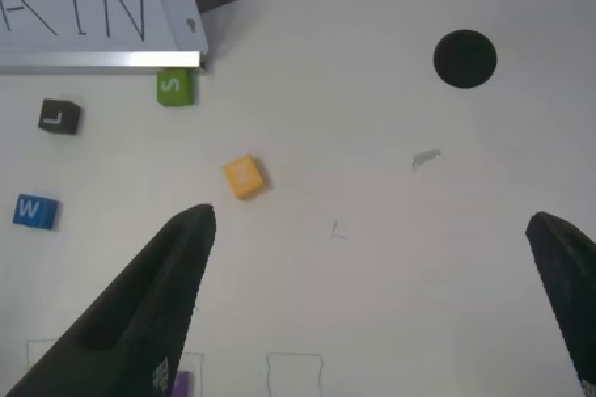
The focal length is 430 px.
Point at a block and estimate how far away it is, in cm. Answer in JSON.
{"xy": [59, 110], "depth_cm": 40.5}
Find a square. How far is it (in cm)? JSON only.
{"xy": [295, 368], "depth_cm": 38.0}
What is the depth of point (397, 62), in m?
0.403
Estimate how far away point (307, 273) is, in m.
0.389
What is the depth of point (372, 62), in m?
0.405
